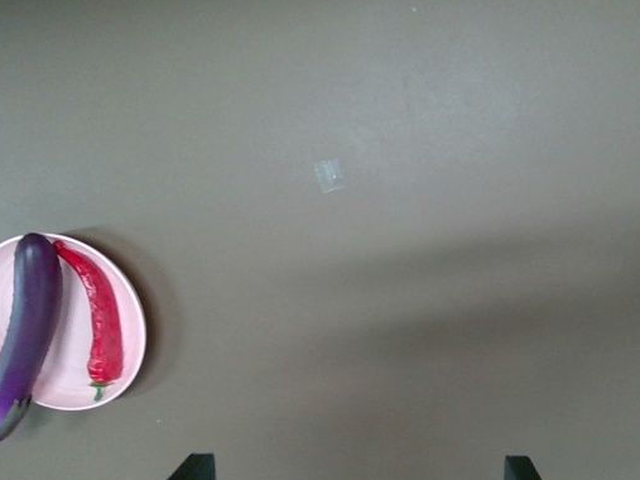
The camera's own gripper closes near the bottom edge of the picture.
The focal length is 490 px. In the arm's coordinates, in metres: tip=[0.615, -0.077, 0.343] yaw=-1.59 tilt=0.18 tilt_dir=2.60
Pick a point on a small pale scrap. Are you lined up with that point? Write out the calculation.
Small pale scrap: pixel (328, 171)
Going straight down, the gripper lands at: (412, 259)
Offset right in the image ≈ -0.084 m
Offset up in the image ≈ 0.090 m
Image right, in the arm's axes = (cos(yaw), sin(yaw)) = (cos(-1.59), sin(-1.59)) = (-0.019, -1.000)
Image up, in the arm's axes = (-sin(yaw), cos(yaw)) = (1.000, -0.019)
Move = offset right × image right + offset up × image up = -0.084 × (-0.019, -1.000) + 0.090 × (1.000, -0.019) = (0.092, 0.082) m
New position = tip + move = (0.615, -0.077) + (0.092, 0.082) = (0.707, 0.005) m
Distance to move = √(0.092² + 0.082²) = 0.123 m
Lined up (within 0.02 m)? 0.123 ≥ 0.02, so no
